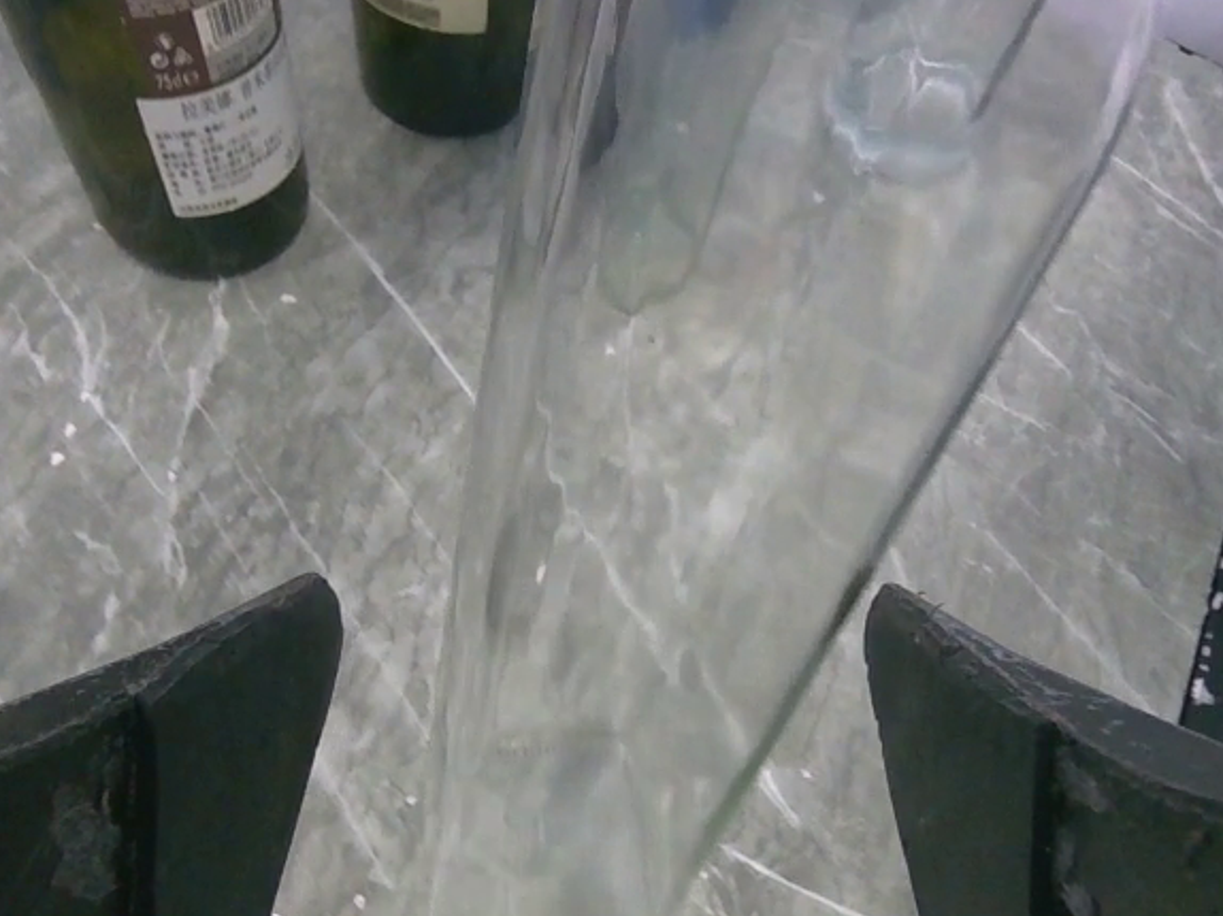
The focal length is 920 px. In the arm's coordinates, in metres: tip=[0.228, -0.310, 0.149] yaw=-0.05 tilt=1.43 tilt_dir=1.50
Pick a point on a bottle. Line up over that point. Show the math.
Bottle: pixel (152, 52)
Spot straight below the gripper: (536, 794)
Gap right in the picture ≈ -0.123 m
Gap up in the picture ≈ 0.164 m
Picture right, in the arm's axes = (cos(yaw), sin(yaw)) = (cos(-0.05), sin(-0.05)) = (0.999, -0.050)
Picture up, in the arm's axes = (-sin(yaw), cos(yaw)) = (0.050, 0.999)
Move = gap right × picture right + gap up × picture up = -0.123 × (0.999, -0.050) + 0.164 × (0.050, 0.999) = (-0.115, 0.170) m
Target = tip + move = (0.228, -0.310) + (-0.115, 0.170) = (0.113, -0.140) m
Length of the move = √((-0.115)² + 0.170²) = 0.205 m
Lined up to begin with (within 0.02 m)? 0.205 ≥ 0.02, so no
